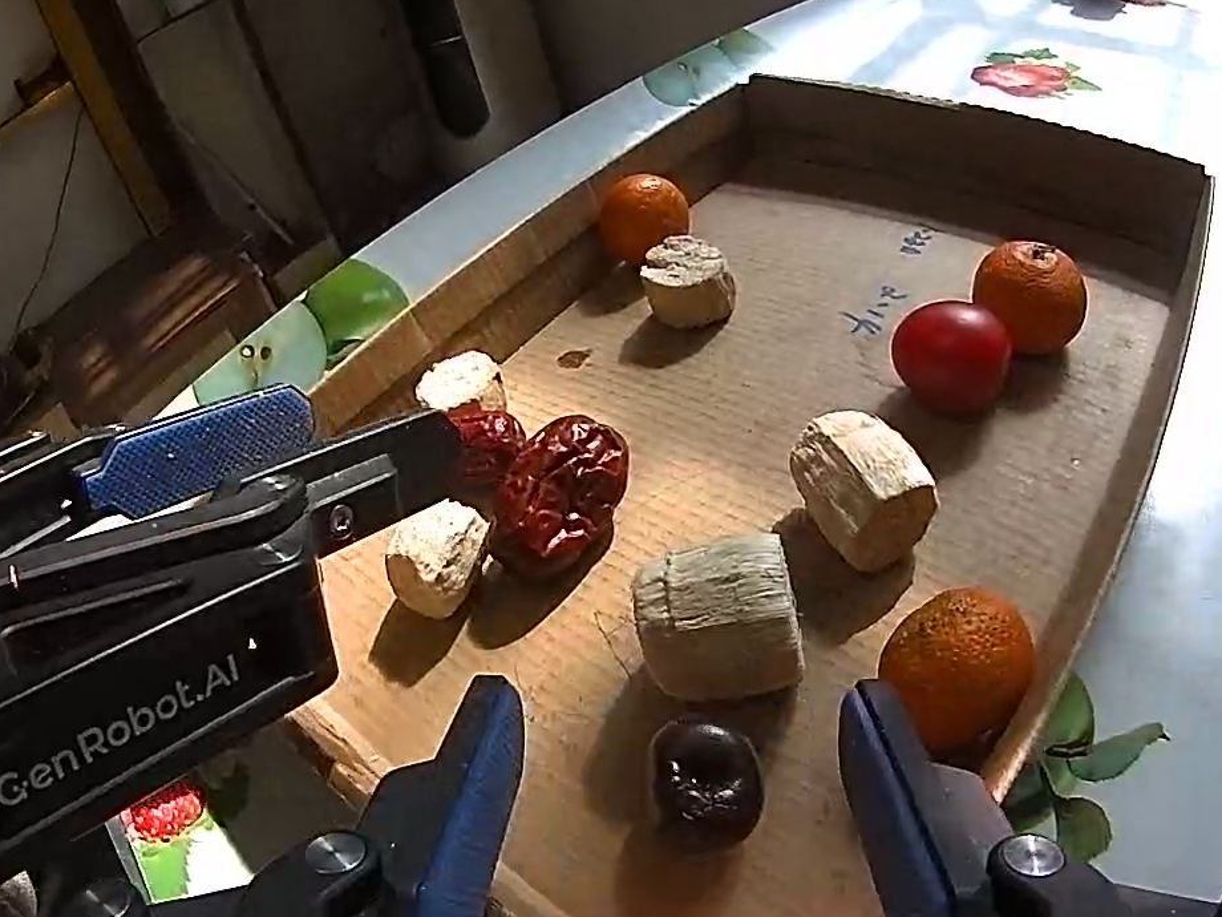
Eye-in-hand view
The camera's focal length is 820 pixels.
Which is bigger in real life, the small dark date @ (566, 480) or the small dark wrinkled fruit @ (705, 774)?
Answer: the small dark date
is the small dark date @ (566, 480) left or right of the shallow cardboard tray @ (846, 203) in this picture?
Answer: left
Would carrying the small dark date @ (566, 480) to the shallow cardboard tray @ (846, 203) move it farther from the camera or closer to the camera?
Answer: farther
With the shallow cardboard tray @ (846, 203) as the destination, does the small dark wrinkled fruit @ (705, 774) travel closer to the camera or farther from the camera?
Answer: farther
